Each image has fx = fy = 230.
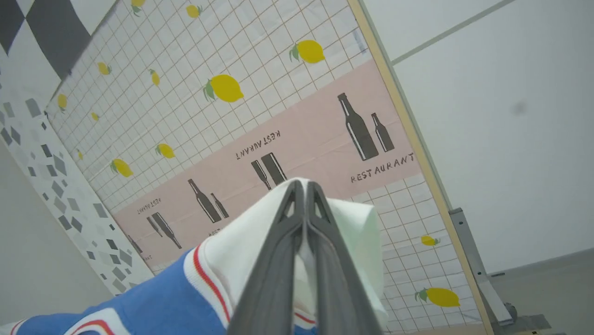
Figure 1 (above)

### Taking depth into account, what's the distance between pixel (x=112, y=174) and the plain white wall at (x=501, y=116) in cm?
140.4 cm.

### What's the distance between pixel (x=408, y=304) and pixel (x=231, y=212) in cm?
65.8 cm.

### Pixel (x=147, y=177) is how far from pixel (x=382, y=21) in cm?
97.7 cm.

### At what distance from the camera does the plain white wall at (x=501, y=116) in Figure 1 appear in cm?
65.1 cm.

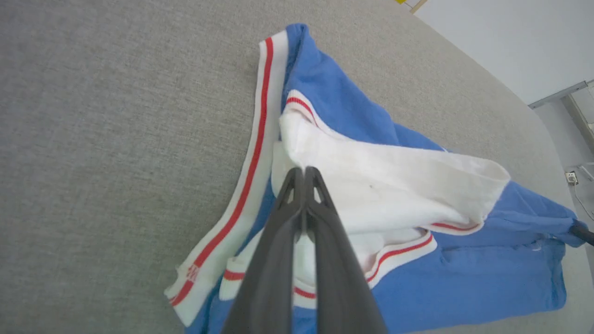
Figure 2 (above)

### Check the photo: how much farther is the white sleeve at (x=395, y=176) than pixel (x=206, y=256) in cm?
3.1 cm.

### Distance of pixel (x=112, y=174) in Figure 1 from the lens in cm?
93.7 cm.

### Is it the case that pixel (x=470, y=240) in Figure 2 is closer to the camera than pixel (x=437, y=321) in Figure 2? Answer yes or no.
No.

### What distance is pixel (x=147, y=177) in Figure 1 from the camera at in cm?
88.2 cm.

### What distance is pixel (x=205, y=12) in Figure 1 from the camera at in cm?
61.8 cm.

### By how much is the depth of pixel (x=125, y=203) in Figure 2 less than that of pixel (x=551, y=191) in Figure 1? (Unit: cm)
55.3 cm.

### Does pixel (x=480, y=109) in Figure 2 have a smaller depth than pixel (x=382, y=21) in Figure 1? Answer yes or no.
Yes.

